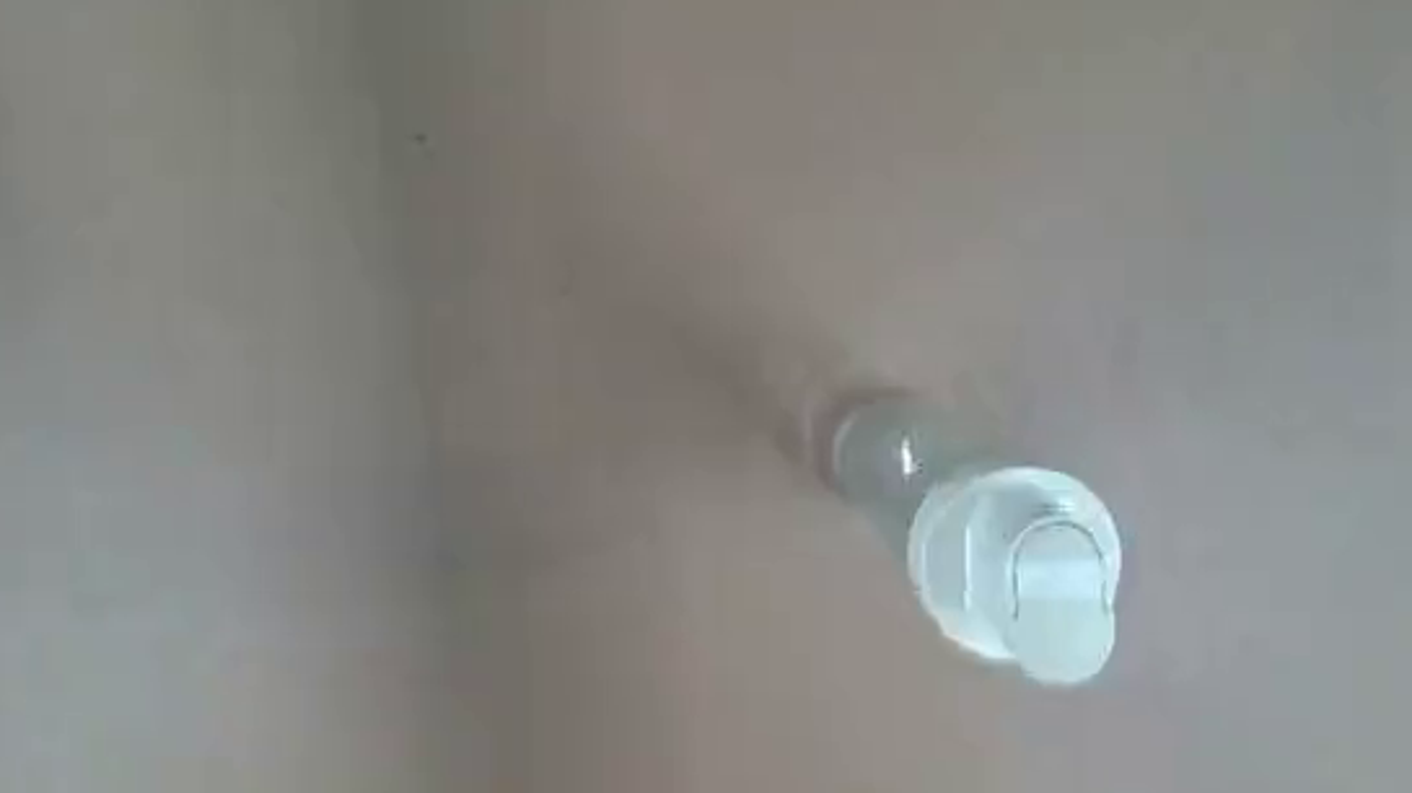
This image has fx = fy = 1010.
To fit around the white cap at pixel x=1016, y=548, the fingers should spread 61 mm.
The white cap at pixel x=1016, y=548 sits 268 mm from the camera.
